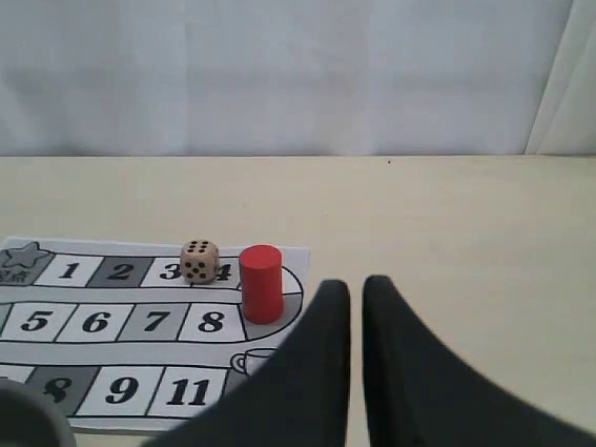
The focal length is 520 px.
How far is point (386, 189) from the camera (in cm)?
64.0
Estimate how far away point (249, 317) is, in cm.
42.4
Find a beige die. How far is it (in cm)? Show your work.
Pixel: (200, 257)
Edges: (199, 240), (199, 283)
Apparent size = 283 - 240 = 43 px
Physical size ≈ 3.9 cm
Depth = focal length × physical size / apparent size = 520 × 3.9 / 43 = 47.2 cm
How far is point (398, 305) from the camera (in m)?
0.100
